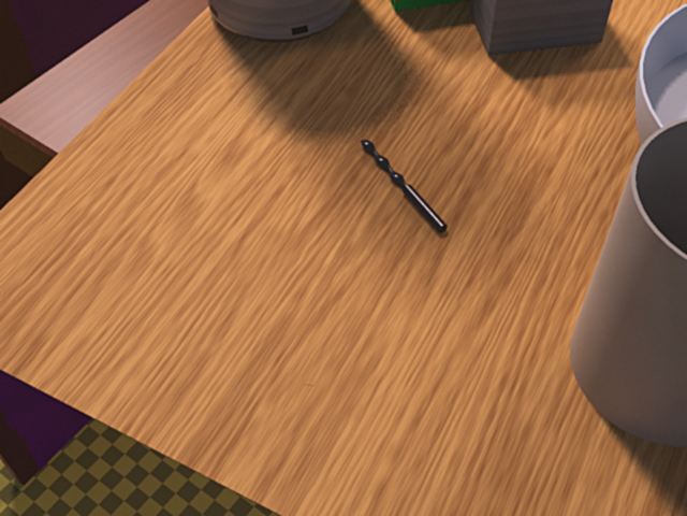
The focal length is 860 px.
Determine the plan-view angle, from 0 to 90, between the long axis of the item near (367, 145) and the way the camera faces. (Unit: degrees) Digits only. 30
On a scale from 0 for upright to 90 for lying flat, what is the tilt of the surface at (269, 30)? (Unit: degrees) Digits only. 0
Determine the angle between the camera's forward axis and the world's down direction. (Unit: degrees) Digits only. 38
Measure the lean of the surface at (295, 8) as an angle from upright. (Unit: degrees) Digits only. 0
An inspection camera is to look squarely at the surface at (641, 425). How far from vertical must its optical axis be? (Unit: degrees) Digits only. 90
